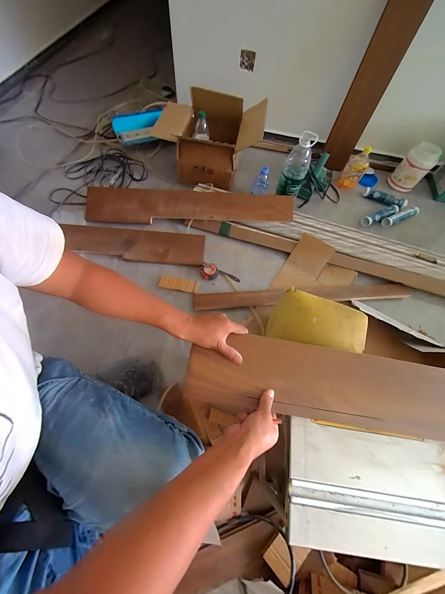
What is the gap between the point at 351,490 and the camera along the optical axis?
412 mm

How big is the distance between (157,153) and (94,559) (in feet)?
4.436

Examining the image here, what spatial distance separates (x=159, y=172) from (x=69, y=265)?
923 mm

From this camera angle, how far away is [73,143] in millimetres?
1123

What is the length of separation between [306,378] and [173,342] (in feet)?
2.824

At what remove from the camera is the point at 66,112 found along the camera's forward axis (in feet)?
3.991

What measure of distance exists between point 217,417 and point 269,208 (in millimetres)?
816

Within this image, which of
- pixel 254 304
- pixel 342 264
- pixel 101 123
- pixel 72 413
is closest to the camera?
pixel 72 413

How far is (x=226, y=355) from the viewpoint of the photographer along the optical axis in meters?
0.472

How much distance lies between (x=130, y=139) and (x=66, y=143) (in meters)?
0.329

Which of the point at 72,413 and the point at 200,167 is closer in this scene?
the point at 72,413

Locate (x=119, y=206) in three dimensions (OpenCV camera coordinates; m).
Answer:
(-0.436, -0.384, 0.924)

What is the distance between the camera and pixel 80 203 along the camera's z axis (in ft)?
3.153

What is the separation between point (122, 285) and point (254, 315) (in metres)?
0.526

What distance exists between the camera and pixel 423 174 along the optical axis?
3.356 ft

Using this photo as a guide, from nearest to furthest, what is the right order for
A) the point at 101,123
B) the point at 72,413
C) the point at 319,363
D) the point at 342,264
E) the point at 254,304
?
the point at 72,413 < the point at 319,363 < the point at 254,304 < the point at 342,264 < the point at 101,123

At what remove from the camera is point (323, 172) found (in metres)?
1.070

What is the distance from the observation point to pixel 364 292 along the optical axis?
0.854 metres

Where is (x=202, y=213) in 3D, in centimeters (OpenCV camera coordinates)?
(-8.4, -35.9, 93.6)

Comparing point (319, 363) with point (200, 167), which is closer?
point (319, 363)

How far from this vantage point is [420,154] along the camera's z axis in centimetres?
97.8

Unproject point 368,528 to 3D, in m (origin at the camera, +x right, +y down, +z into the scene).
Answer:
(0.258, 0.411, 0.387)

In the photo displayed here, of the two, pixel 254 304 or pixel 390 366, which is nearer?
pixel 390 366
